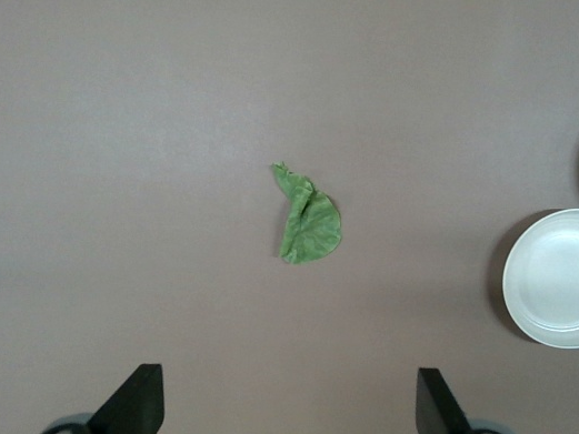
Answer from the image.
The real-world distance between the point at 41,250 and the point at 117,100 is approximately 25 centimeters.
The camera is separated from the point at 462,157 by 59 centimeters.
In camera coordinates, the point at 443,406 has a depth of 12 centimeters.
The estimated depth of the point at 245,3 from the camera is 59 centimeters.
The depth of the point at 117,100 is 62 centimeters.
The point at 339,393 lies at roughly 63 centimeters from the camera.
From where the picture was taken, the point at 75,89 is about 62 centimeters away.
From where the picture was taken, the point at 41,250 is about 65 centimeters away.
